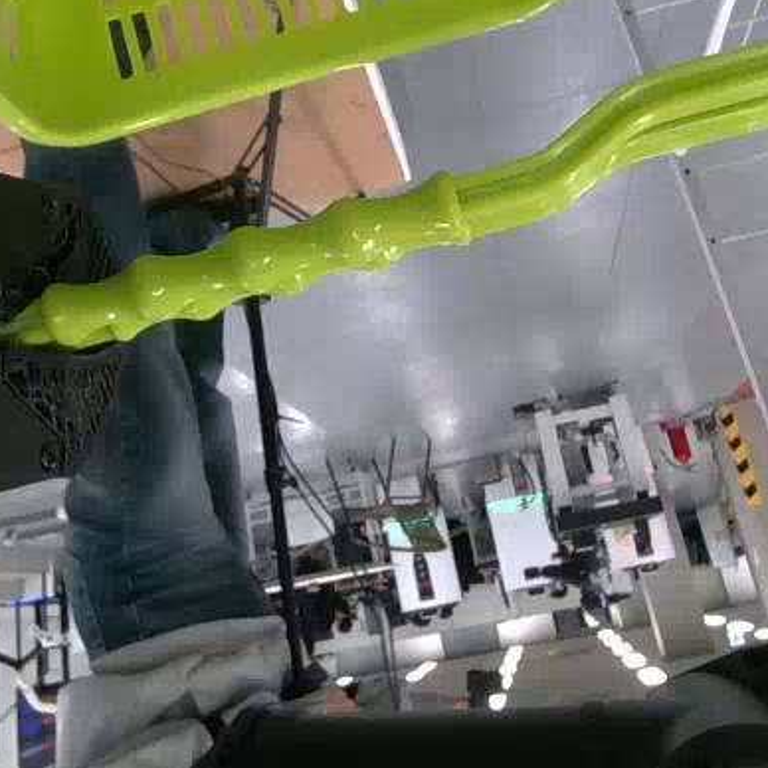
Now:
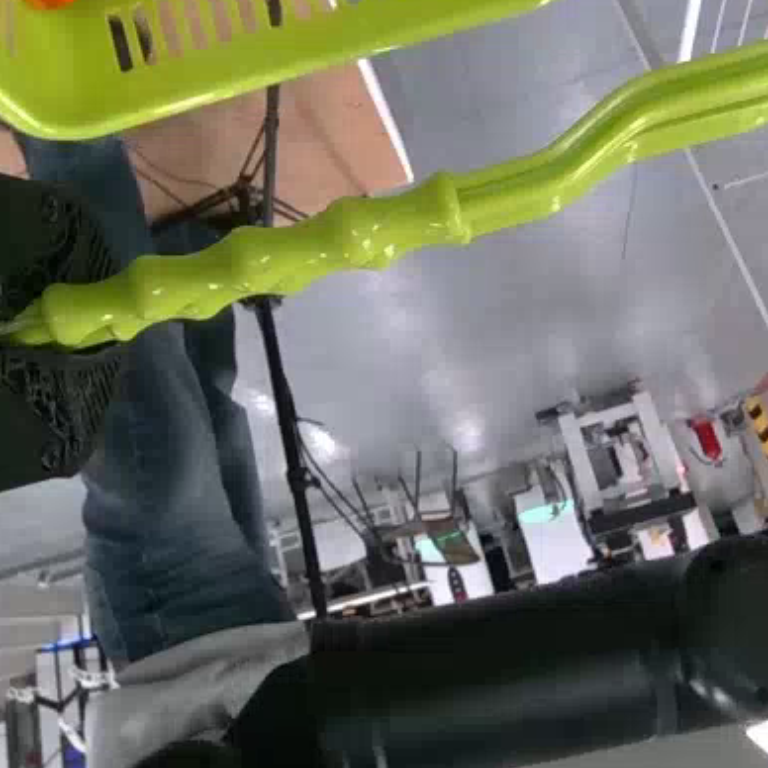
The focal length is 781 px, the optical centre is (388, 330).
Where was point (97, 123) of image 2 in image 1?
moved
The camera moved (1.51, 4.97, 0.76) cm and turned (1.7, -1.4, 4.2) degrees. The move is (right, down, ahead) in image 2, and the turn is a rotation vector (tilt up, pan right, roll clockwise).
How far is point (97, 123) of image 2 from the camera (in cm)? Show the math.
Match in image 1: it moved, so can't triangulate
Depth ≈ 36.8 cm
